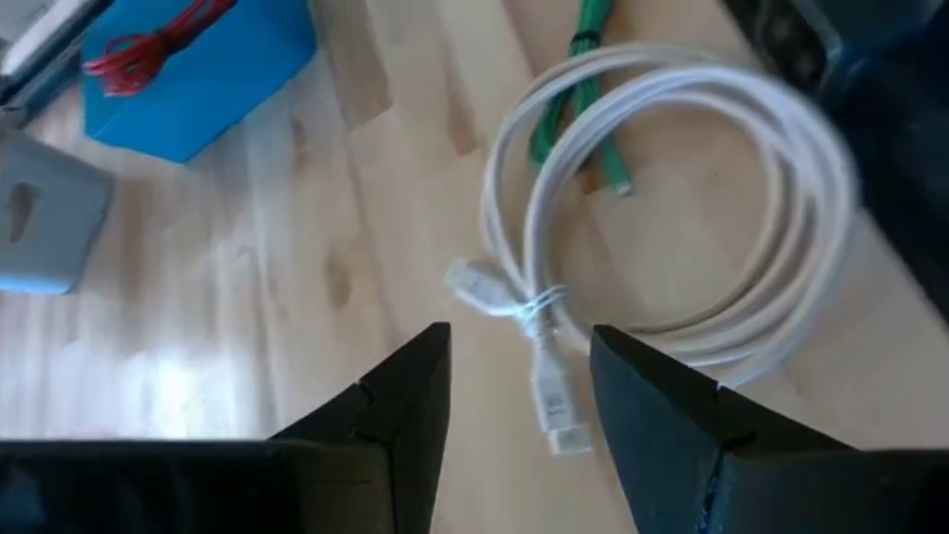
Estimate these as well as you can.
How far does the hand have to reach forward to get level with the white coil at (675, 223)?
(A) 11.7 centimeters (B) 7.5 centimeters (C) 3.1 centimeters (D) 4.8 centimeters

A

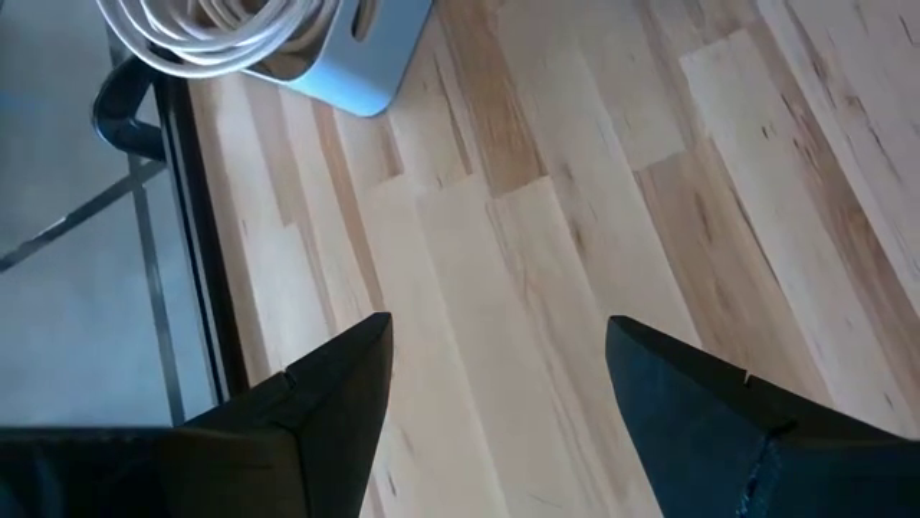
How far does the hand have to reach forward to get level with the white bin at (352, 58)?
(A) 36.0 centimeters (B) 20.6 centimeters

B

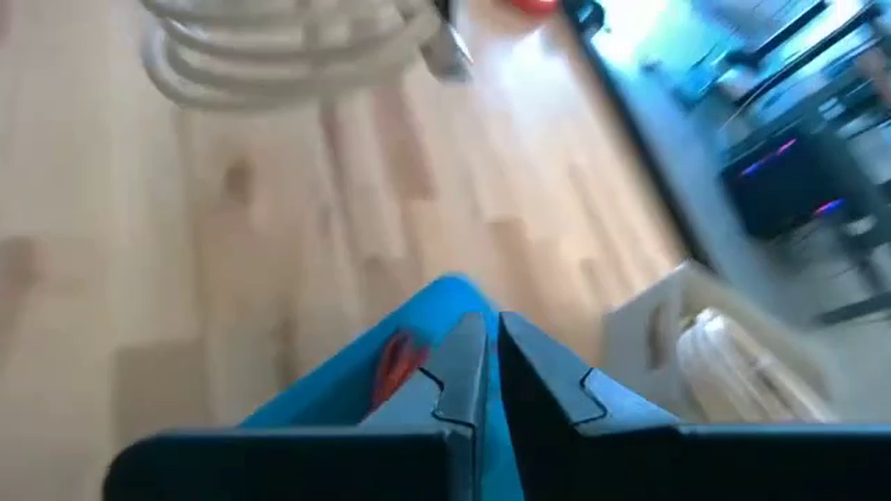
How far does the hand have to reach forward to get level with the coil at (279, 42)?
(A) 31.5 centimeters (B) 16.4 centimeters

A

